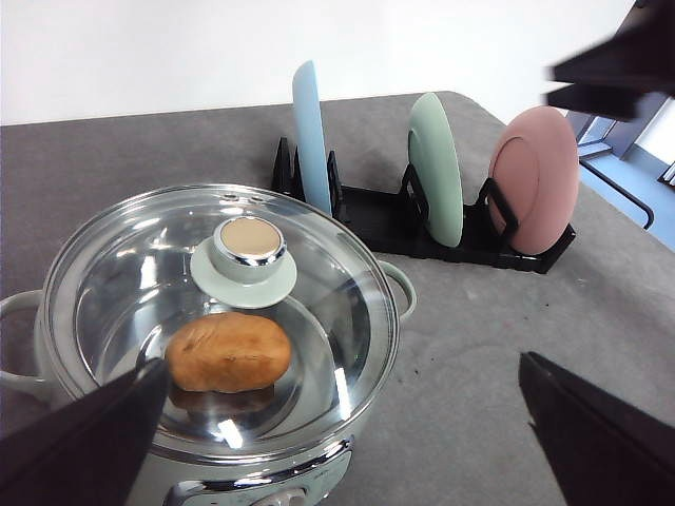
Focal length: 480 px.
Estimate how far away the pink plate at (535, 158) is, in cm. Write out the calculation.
True span ≈ 17.3 cm
Edges: (519, 115), (557, 239)
Apparent span = √((557 − 519)² + (239 − 115)²) = 130 px
Depth = focal length × true span / apparent span = 480 × 17.3 / 130 = 63.9 cm
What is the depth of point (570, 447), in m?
0.096
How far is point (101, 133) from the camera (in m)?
0.663
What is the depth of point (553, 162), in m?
0.569
